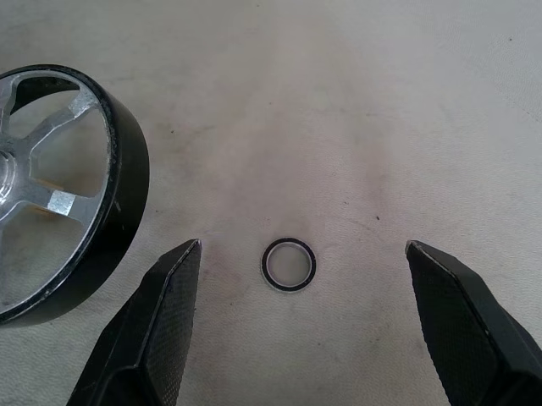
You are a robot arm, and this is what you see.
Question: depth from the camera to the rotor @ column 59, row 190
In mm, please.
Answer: ~92 mm

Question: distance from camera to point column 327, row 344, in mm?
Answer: ~108 mm

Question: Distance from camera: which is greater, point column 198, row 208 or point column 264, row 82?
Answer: Point column 264, row 82

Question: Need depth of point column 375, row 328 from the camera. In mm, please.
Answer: ~110 mm

